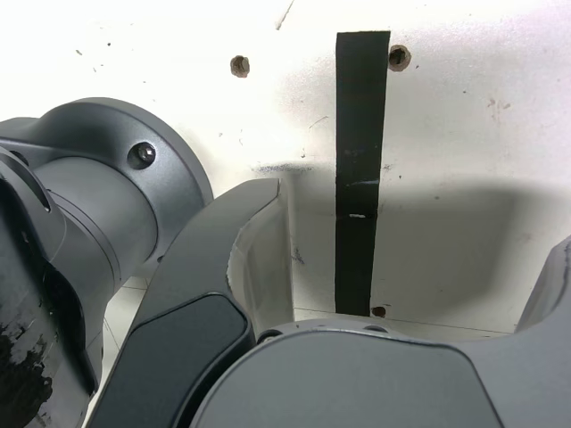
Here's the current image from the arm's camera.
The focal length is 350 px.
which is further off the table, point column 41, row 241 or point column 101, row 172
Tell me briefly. Of point column 41, row 241 and point column 101, row 172, point column 41, row 241 is higher.
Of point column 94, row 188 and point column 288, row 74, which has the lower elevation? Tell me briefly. The one that's lower is point column 288, row 74.
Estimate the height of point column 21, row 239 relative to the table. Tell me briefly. Point column 21, row 239 is 0.085 m above the table.
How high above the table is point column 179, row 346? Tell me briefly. Relative to the table, the height of point column 179, row 346 is 0.113 m.
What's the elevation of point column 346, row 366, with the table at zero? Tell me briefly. Point column 346, row 366 is 0.115 m above the table.
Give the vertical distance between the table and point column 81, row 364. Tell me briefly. Relative to the table, the height of point column 81, row 364 is 0.084 m.
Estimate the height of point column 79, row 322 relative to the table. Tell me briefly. Measured up from the table, point column 79, row 322 is at 0.081 m.
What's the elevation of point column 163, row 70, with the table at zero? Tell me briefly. Point column 163, row 70 is 0.000 m above the table.
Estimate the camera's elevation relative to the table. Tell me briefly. The lens's height over the table is 0.151 m.
